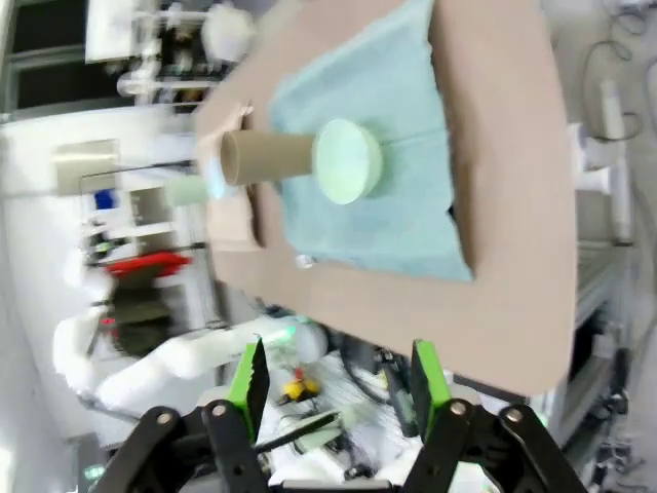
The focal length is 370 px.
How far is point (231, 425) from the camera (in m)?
0.095
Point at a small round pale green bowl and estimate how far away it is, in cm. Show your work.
Pixel: (347, 158)
Edges: (347, 120), (347, 203)
Span in the image = 203 - 120 = 83 px
Physical span ~ 11.1 cm
Depth = focal length * physical span / span in the image = 370 * 11.1 / 83 = 49.5 cm
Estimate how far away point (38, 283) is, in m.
3.483
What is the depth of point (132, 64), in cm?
289.0
